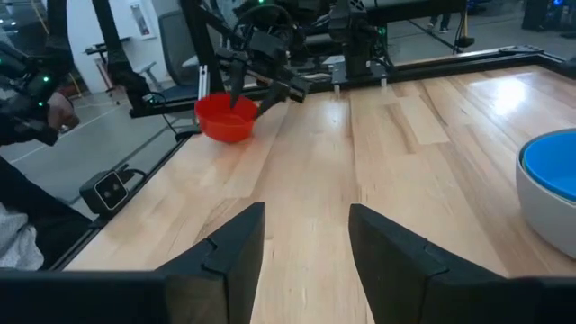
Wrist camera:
Question: Tool tip moves 360 mm along its heading. Still short of the blue bowl at (557, 162) afterwards? Write 1 for yes and 0 for no.
Answer: 0

Question: Quick one: lateral offset from the jaws to the blue bowl at (557, 162)?
Answer: 247 mm to the right

